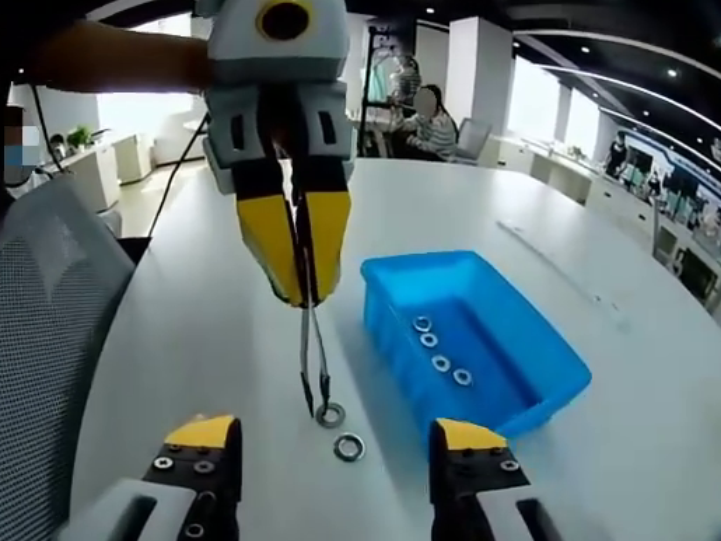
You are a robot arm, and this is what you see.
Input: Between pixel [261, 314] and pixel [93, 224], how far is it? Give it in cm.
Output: 23.9 cm
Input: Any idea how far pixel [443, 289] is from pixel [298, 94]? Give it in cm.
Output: 21.2 cm
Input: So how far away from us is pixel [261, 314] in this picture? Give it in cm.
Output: 25.1 cm
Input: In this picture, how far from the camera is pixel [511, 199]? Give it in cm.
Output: 65.0 cm
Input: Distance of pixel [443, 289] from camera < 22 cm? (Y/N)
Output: N
